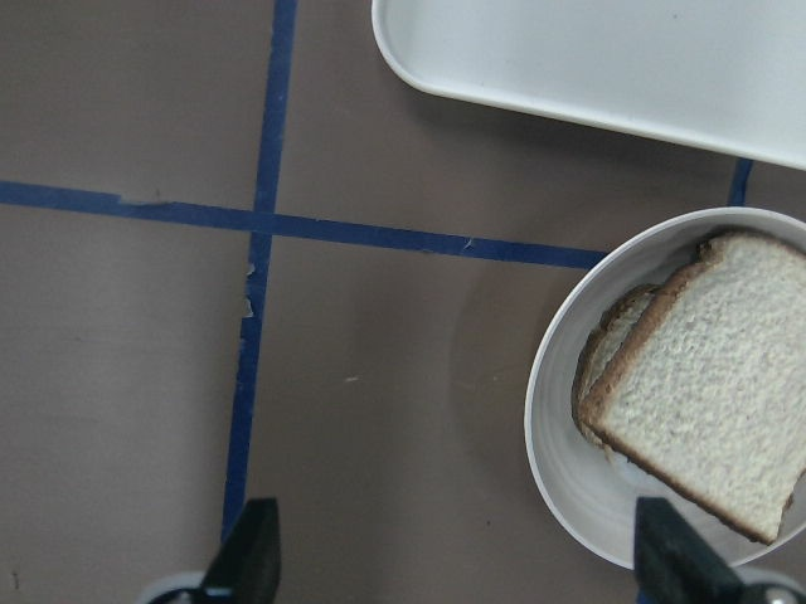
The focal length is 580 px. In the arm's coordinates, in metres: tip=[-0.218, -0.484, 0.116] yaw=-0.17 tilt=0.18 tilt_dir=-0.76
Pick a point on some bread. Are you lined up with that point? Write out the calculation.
Bread: pixel (698, 397)
Going straight down, the gripper lands at: (391, 367)
Error right in the image ≈ 0.136 m
Error up in the image ≈ -0.009 m
Image right, in the arm's axes = (cos(yaw), sin(yaw)) = (cos(-0.17), sin(-0.17)) = (0.986, -0.169)
Image up, in the arm's axes = (-sin(yaw), cos(yaw)) = (0.169, 0.986)
Move = error right × image right + error up × image up = 0.136 × (0.986, -0.169) + (-0.009) × (0.169, 0.986) = (0.133, -0.032) m
Target = tip + move = (-0.218, -0.484) + (0.133, -0.032) = (-0.085, -0.516) m
Length of the move = √(0.133² + (-0.032)²) = 0.137 m
Lined up (within 0.02 m)? 0.137 ≥ 0.02, so no
